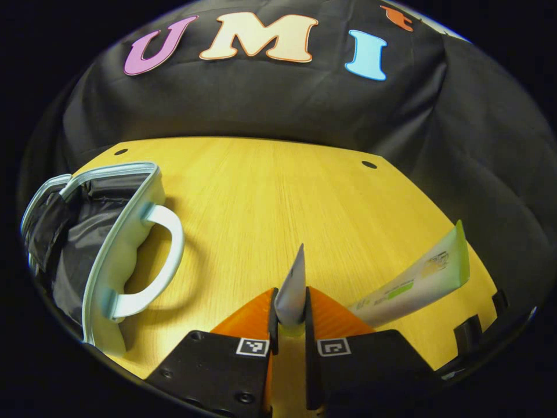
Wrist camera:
Point column 253, row 105 closer than the wooden table located at column 270, row 191? Answer: No.
Is point column 205, row 339 nearer to the camera than point column 186, row 115, or the other way round? Answer: Point column 205, row 339.
I'd like the distance from the camera to point column 282, row 353. Answer: 123mm.
Estimate how far point column 268, row 136 lies from the wooden table located at column 270, row 191 in the physical scene. Answer: 360mm.
